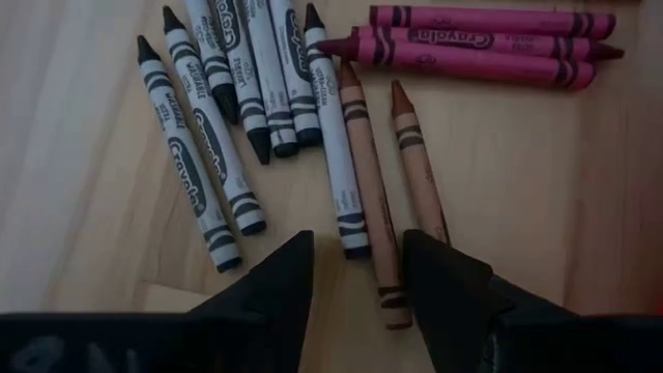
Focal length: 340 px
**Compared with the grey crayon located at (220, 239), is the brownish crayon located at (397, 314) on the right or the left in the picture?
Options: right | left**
right

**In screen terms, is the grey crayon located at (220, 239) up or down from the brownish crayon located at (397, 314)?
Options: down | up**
up

